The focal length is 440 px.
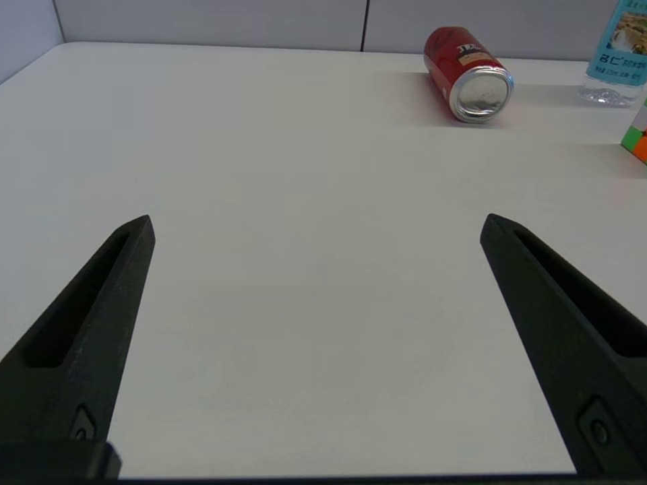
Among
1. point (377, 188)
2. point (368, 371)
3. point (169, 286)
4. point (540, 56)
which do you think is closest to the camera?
point (368, 371)

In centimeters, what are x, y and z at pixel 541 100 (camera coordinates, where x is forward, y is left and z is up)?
(50.0, -24.0, 15.7)

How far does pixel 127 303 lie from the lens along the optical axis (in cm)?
9.6

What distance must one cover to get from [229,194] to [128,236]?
210 millimetres

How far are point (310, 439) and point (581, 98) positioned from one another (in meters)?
0.51

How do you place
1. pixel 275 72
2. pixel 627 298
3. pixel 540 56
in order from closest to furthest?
pixel 627 298, pixel 275 72, pixel 540 56

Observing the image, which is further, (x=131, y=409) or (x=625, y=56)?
(x=625, y=56)

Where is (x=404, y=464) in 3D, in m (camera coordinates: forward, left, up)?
(0.175, -0.032, -0.089)

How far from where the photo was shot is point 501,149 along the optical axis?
0.40 meters

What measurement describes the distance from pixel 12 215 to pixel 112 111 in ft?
0.56

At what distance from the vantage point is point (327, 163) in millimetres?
358

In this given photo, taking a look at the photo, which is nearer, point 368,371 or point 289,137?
point 368,371

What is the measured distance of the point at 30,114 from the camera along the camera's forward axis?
0.39 meters

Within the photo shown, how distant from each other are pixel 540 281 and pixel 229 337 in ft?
0.51

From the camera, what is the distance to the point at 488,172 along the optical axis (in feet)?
1.20

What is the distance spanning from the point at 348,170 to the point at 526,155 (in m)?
0.16

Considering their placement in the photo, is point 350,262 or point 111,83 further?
point 111,83

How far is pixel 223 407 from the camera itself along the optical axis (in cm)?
18.6

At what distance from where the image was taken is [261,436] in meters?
0.18

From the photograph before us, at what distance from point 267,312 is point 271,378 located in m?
0.04

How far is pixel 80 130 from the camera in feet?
1.21

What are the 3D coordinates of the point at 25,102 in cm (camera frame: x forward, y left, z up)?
(40.7, 29.5, 13.9)

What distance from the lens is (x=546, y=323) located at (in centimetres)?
9.7
